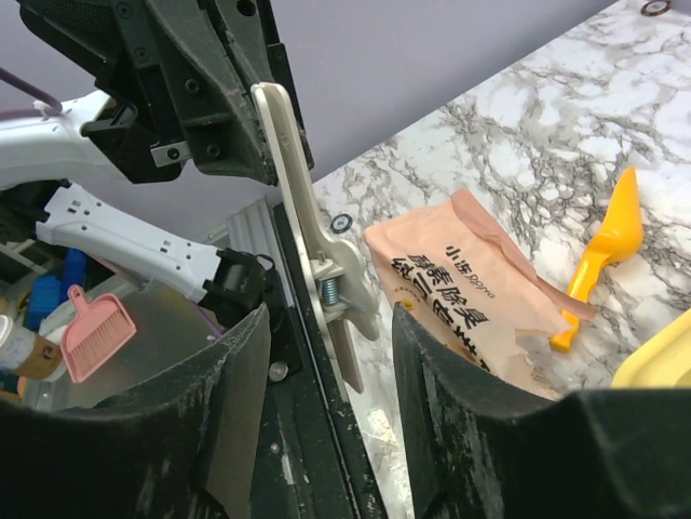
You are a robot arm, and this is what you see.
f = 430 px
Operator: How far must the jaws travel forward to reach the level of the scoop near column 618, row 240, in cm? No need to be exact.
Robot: 22 cm
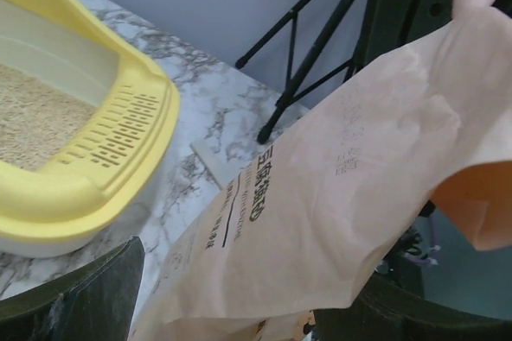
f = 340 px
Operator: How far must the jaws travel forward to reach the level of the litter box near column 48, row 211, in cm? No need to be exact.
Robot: 6 cm
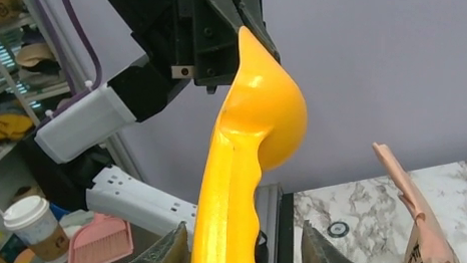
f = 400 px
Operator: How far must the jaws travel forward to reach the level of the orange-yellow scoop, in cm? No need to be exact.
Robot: 6 cm
